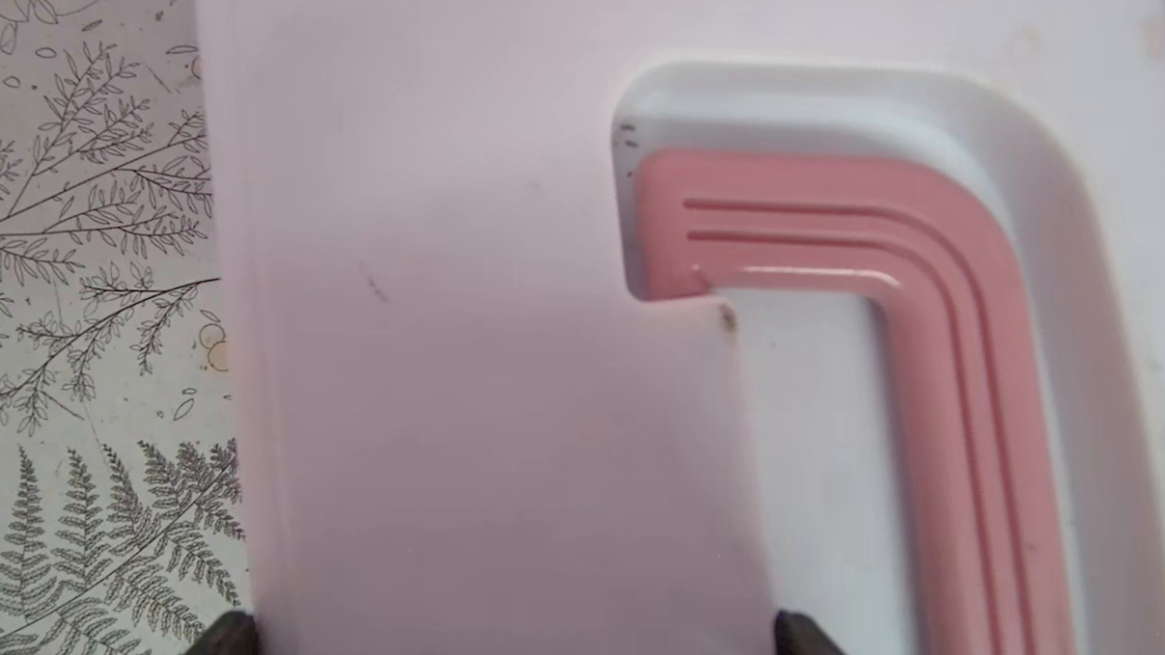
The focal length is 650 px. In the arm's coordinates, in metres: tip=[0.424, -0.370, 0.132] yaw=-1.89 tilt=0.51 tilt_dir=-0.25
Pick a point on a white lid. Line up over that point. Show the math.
White lid: pixel (470, 72)
Spot straight below the gripper: (512, 649)
Offset right in the image ≈ -0.006 m
Offset up in the image ≈ 0.078 m
Image right, in the arm's axes = (cos(yaw), sin(yaw)) = (cos(-1.89), sin(-1.89)) = (-0.314, -0.949)
Image up, in the arm's axes = (-sin(yaw), cos(yaw)) = (0.949, -0.314)
Move = offset right × image right + offset up × image up = -0.006 × (-0.314, -0.949) + 0.078 × (0.949, -0.314) = (0.076, -0.019) m
Goal = tip + move = (0.424, -0.370) + (0.076, -0.019) = (0.500, -0.389) m
Length of the move = √(0.076² + (-0.019)²) = 0.078 m
Lined up to begin with (within 0.02 m)? 0.078 ≥ 0.02, so no
